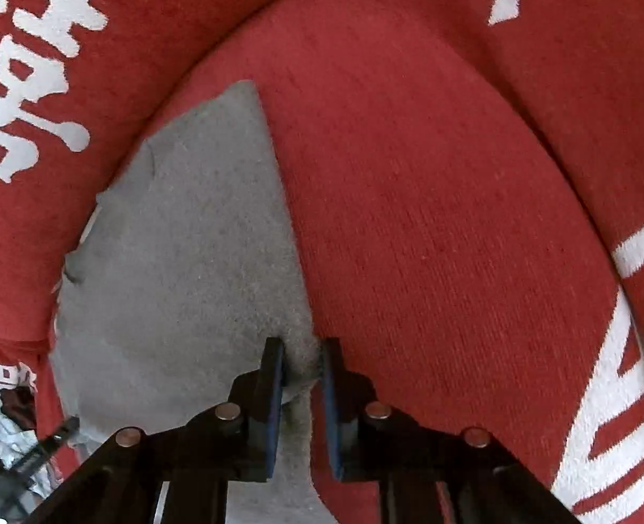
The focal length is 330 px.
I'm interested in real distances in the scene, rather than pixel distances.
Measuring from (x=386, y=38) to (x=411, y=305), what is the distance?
0.131m

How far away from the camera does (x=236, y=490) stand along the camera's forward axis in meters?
0.129

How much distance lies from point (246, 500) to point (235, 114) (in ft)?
0.624

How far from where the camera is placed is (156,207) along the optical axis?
0.164 meters

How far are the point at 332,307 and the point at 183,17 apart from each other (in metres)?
0.204

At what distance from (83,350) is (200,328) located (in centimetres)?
21.2

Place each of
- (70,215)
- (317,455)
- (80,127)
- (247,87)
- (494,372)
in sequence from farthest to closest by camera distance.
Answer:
(70,215) > (80,127) > (247,87) > (317,455) > (494,372)

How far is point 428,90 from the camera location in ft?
0.396

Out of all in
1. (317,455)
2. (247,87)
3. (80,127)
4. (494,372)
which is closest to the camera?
(494,372)

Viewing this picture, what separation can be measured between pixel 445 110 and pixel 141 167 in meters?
0.202

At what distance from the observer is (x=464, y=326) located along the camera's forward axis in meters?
0.101

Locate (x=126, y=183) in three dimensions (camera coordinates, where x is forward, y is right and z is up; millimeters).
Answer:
(218, -153, 63)

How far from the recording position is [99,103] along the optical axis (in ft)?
0.570

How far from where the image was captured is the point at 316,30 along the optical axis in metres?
0.153

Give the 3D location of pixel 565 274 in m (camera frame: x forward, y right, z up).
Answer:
(0.090, 0.085, -0.004)

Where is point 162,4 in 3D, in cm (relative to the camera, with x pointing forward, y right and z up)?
(13.7, -9.6, 16.3)

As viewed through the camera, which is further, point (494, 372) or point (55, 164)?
point (55, 164)

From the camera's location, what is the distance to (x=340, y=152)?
132 mm

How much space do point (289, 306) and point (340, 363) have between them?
0.033 m

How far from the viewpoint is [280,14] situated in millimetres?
169

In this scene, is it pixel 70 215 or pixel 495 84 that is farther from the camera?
pixel 70 215

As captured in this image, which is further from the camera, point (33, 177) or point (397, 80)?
point (33, 177)

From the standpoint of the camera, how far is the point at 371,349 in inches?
4.45
